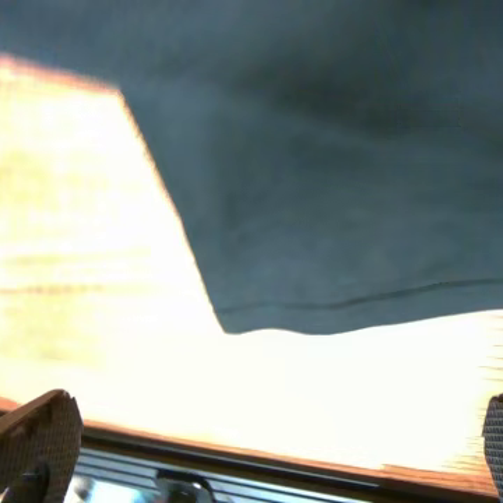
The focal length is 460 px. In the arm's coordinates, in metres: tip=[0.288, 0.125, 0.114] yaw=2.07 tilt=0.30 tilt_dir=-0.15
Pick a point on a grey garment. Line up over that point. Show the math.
Grey garment: at (435, 158)
Spot straight below the gripper: (337, 156)
Error right in the image: about 0.039 m
Error up in the image: about 0.003 m
Image right, in the arm's axes = (cos(yaw), sin(yaw)) = (cos(2.07), sin(2.07)) = (-0.479, 0.878)
Image up, in the arm's axes = (-sin(yaw), cos(yaw)) = (-0.878, -0.479)
Move = error right * image right + error up * image up = 0.039 * (-0.479, 0.878) + 0.003 * (-0.878, -0.479) = (-0.021, 0.033) m
New position = tip + move = (0.288, 0.125) + (-0.021, 0.033) = (0.267, 0.158) m
Length of the move = sqrt((-0.021)^2 + 0.033^2) = 0.039 m
Lined up already (within 0.02 m)? 0.039 >= 0.02, so no
